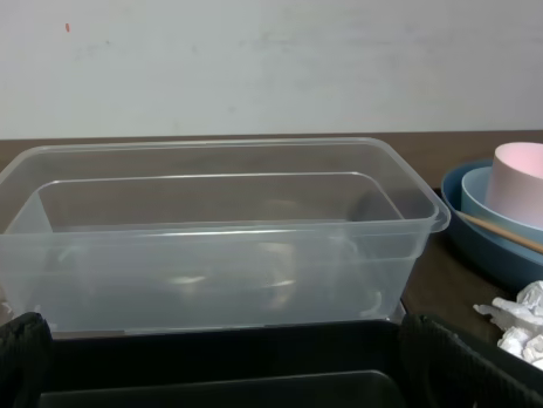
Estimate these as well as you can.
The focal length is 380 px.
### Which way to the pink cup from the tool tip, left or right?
right

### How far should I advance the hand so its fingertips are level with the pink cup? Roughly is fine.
approx. 20cm

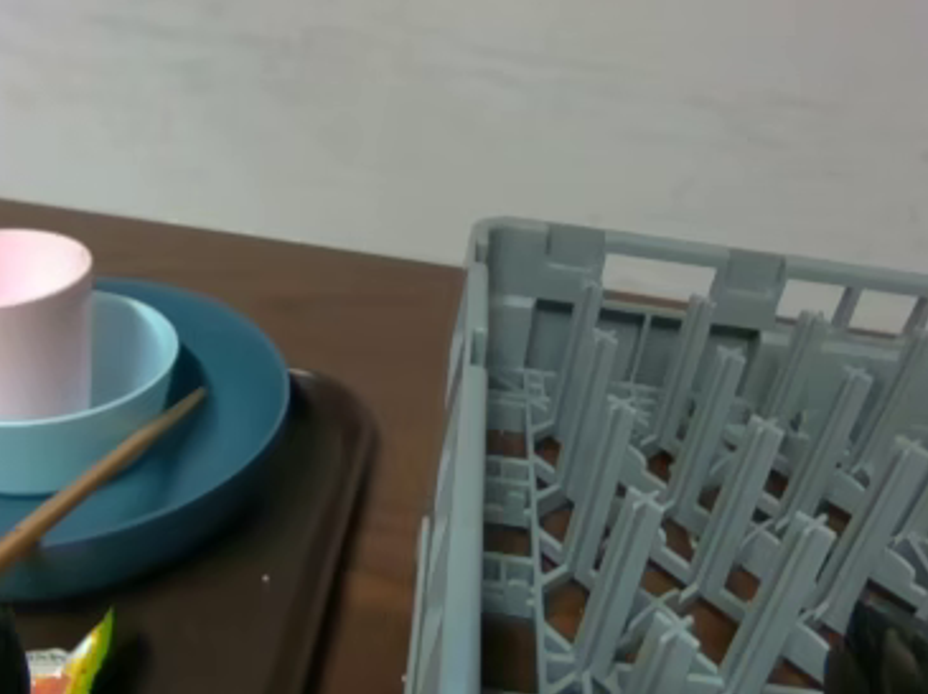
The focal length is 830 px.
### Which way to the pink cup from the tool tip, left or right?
left

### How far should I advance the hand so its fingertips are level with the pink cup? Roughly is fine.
approx. 21cm

